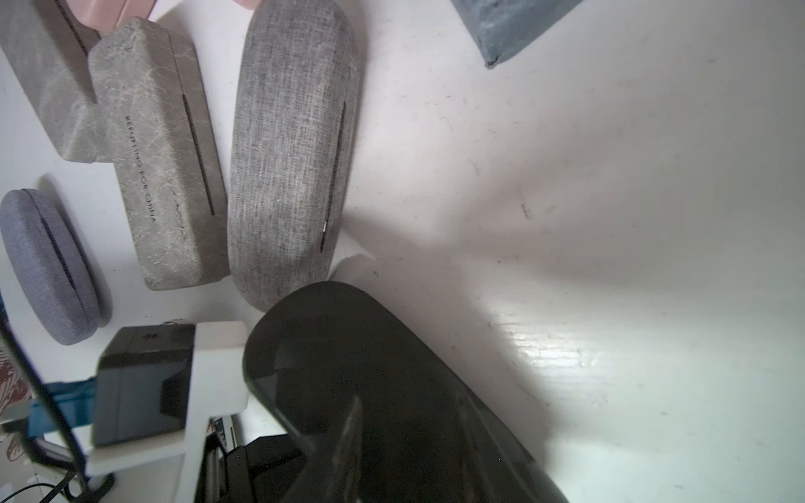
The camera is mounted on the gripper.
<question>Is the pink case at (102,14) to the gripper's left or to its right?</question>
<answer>left</answer>
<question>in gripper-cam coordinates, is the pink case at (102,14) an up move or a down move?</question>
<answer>up</answer>
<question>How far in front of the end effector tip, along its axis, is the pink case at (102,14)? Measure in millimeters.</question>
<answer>approx. 178 millimeters</answer>
